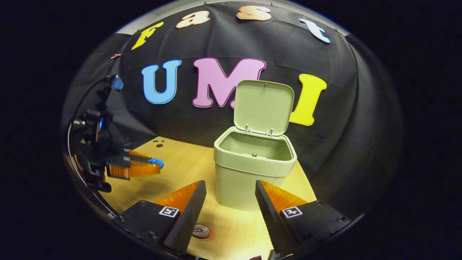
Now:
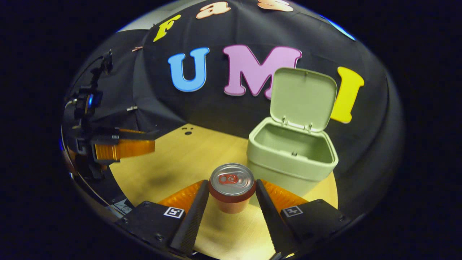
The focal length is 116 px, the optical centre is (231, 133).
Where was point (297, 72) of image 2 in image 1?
[257, 83]
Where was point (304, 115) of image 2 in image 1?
[265, 122]
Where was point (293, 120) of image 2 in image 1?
[255, 127]
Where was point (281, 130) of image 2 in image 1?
[245, 137]
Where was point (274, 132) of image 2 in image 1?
[239, 139]
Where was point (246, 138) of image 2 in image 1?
[212, 146]
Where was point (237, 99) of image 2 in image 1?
[205, 110]
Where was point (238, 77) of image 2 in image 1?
[206, 89]
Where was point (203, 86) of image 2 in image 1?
[173, 99]
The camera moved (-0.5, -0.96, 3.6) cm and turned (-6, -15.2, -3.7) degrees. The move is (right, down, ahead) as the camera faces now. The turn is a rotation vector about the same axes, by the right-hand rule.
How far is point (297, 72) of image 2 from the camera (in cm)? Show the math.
In image 1: (257, 83)
Lens distortion: too large to triangulate
Depth ~ 23.6 cm
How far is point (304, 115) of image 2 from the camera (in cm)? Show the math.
In image 1: (265, 122)
Lens distortion: too large to triangulate
Depth ~ 29.5 cm
